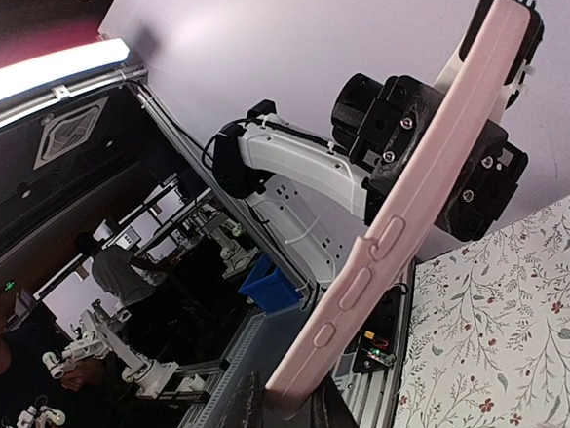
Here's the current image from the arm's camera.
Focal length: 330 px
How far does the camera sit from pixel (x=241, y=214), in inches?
31.6 in
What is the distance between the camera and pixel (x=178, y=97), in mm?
732 mm
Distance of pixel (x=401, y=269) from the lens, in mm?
78 mm
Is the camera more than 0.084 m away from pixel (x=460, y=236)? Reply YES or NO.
YES
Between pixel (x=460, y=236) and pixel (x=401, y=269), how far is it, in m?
0.119 m
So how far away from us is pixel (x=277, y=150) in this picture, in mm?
379 mm
